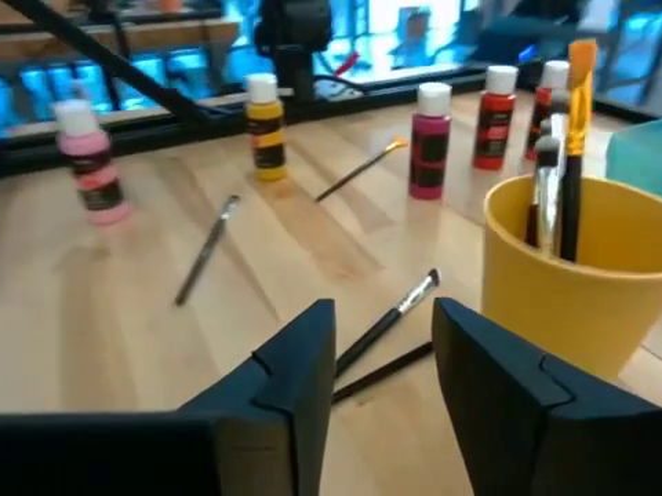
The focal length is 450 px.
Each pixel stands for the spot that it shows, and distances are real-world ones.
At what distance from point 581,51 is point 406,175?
0.858ft

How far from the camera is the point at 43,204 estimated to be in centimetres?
42.5

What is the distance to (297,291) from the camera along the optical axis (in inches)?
12.07

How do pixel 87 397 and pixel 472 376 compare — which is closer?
pixel 472 376

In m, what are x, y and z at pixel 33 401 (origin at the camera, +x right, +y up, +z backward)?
(-0.155, -0.080, -0.239)

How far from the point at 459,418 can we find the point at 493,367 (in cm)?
2.1

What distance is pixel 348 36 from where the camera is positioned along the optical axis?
4.754 meters

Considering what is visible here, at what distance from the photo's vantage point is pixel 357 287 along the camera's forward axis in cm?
30.9

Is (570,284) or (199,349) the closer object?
(570,284)

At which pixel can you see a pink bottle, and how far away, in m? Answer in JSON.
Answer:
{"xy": [91, 164], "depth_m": 0.361}

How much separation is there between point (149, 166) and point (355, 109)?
286 mm

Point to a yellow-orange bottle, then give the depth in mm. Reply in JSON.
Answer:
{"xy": [268, 131], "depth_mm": 424}

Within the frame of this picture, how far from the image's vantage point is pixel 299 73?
0.574 metres

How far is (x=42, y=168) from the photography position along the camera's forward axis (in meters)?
0.489

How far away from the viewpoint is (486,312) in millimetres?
203

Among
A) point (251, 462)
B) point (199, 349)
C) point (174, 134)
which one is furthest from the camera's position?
point (174, 134)

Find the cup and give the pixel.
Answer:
(596, 269)

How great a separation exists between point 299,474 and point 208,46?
5.218ft

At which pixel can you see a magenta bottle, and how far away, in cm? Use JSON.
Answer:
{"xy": [432, 138], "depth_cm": 37.8}

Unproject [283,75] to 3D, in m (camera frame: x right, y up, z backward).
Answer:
(-0.061, 0.226, -0.582)

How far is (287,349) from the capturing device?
0.077 metres
